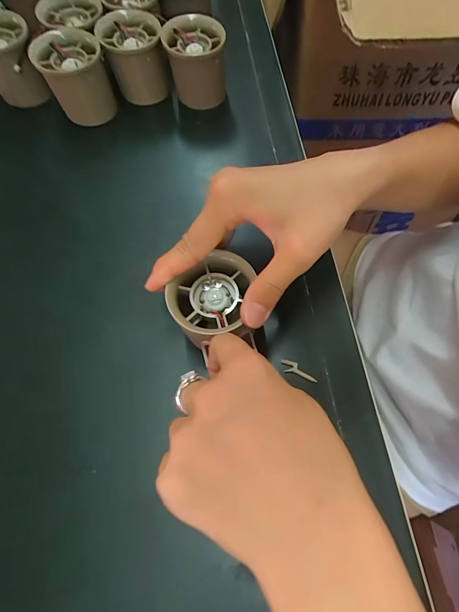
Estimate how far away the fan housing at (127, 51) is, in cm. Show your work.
Opposite edges: (118, 10), (160, 102)
Real size ≈ 9.8 cm
Apparent size = sqrt((160 - 118)^2 + (102 - 10)^2) = 101 px
Focal length ≈ 320 px
Depth = focal length * real size / apparent size = 320 * 9.8 / 101 = 31.0 cm
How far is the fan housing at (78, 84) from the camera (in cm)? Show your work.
Opposite edges: (49, 30), (109, 121)
Real size ≈ 10.0 cm
Apparent size = sqrt((109 - 49)^2 + (121 - 30)^2) = 109 px
Depth = focal length * real size / apparent size = 320 * 10.0 / 109 = 29.4 cm
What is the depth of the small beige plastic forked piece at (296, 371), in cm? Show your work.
Opposite edges: (280, 360), (316, 382)
Real size ≈ 3.1 cm
Apparent size = sqrt((316 - 280)^2 + (382 - 360)^2) = 42 px
Depth = focal length * real size / apparent size = 320 * 3.1 / 42 = 23.6 cm
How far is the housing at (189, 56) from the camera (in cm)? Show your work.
Opposite edges: (192, 14), (193, 110)
Real size ≈ 9.4 cm
Apparent size = sqrt((193 - 192)^2 + (110 - 14)^2) = 96 px
Depth = focal length * real size / apparent size = 320 * 9.4 / 96 = 31.3 cm
